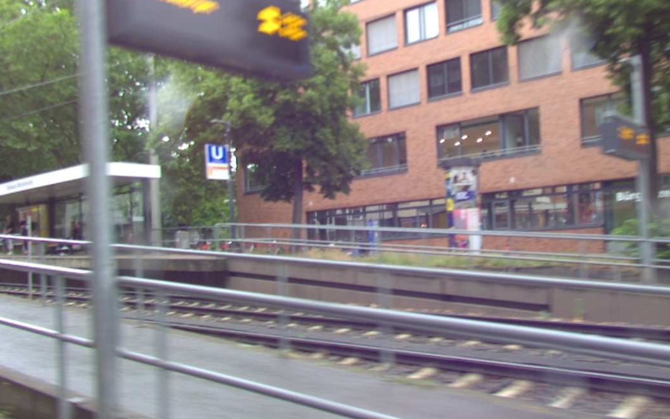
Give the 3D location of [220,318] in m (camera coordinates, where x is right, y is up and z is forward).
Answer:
(-2.37, -2.23, 13.69)

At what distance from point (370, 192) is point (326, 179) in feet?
30.2

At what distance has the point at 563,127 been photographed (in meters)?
28.7

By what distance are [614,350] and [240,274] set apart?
37.6 ft

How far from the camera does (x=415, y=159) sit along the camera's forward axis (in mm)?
34486

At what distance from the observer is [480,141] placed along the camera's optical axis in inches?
1521

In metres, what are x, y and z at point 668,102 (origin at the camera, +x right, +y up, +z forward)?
(10.01, 3.14, 18.34)

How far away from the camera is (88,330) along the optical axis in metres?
7.35

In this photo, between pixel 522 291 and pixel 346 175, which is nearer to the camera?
pixel 522 291

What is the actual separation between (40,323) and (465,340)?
224 inches

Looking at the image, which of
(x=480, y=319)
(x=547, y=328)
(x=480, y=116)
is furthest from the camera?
(x=480, y=116)

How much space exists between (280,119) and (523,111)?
12.3m

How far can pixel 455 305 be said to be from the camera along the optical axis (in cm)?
1273

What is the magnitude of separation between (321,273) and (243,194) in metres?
29.9

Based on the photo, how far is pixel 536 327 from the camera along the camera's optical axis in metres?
10.4

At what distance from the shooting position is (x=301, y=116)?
86.8ft

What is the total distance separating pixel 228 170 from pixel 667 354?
599 inches

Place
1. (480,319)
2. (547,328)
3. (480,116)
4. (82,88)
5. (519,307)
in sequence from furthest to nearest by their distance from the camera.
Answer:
1. (480,116)
2. (519,307)
3. (480,319)
4. (547,328)
5. (82,88)

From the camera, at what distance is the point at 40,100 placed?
32.4m

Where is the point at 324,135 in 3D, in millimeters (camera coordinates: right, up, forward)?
(-351, 2894, 26254)

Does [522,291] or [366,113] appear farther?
[366,113]

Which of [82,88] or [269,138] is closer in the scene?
[82,88]

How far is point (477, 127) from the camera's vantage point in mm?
34026
